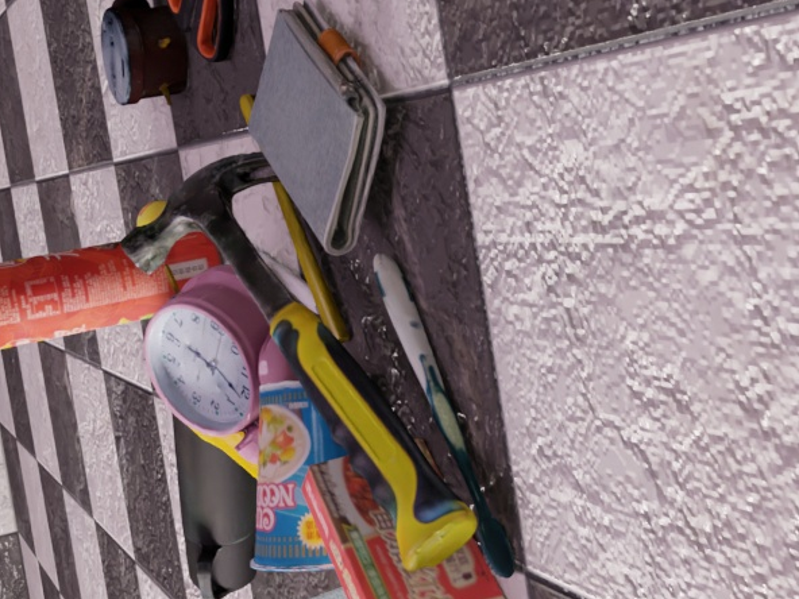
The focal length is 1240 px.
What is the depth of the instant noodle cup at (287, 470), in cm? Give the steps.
Edge pixels: (299, 382), (289, 572)
Real span ≈ 11.7 cm
Span in the image = √((299 - 289)² + (572 - 382)²) = 190 px
Depth = focal length · real span / span in the image = 1240 · 11.7 / 190 = 76.4 cm
